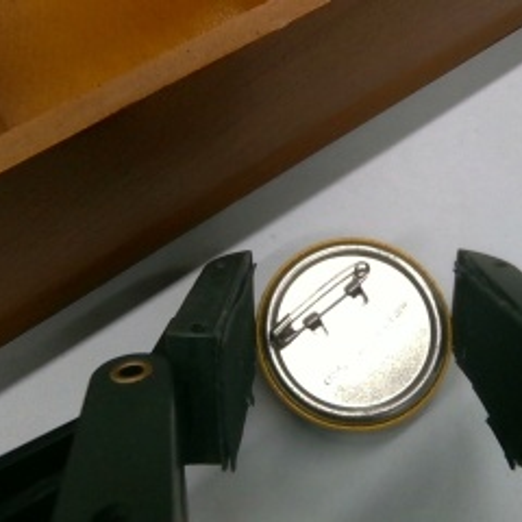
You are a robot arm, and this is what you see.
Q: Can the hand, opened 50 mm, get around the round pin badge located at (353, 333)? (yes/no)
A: yes
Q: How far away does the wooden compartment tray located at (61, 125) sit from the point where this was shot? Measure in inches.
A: 3.1 in
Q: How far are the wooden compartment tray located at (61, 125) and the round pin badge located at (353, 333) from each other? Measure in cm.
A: 6.4 cm
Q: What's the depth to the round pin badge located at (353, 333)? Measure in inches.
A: 3.7 in
